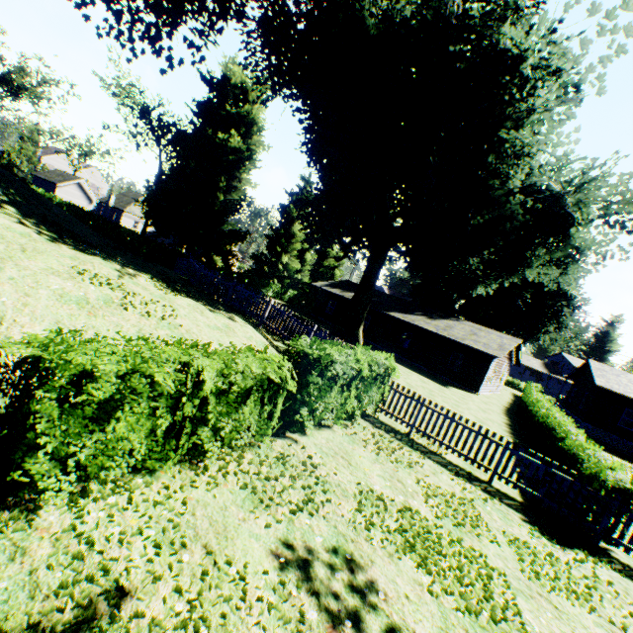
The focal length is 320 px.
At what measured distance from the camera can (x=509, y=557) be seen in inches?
238

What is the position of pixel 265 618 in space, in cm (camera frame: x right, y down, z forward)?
(-54, 318, 333)

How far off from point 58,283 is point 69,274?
997 millimetres

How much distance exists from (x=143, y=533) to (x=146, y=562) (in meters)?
0.37

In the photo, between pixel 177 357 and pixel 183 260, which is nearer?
pixel 177 357

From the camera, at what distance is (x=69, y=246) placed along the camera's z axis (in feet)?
32.9

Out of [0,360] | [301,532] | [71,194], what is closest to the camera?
[0,360]

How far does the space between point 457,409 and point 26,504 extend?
18.0 m

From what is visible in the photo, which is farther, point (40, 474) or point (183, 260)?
point (183, 260)

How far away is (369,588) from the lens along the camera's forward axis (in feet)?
13.7

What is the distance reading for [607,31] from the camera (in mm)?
17344

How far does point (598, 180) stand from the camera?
18984 millimetres

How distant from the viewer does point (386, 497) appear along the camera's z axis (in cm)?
641

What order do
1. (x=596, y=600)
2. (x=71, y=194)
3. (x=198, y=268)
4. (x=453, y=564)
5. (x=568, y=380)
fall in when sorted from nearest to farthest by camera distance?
(x=453, y=564) → (x=596, y=600) → (x=198, y=268) → (x=71, y=194) → (x=568, y=380)

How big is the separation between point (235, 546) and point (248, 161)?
39.9m

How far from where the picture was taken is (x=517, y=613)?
474cm

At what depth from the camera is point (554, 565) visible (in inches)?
249

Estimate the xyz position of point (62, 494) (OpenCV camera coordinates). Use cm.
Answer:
(-283, 198, 353)

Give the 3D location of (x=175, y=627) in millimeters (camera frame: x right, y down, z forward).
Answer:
(-1305, 2881, 2932)

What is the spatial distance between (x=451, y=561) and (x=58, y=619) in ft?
17.3

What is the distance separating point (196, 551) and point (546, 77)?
76.2ft

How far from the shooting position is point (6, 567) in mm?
2906

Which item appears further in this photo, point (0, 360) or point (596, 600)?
point (596, 600)
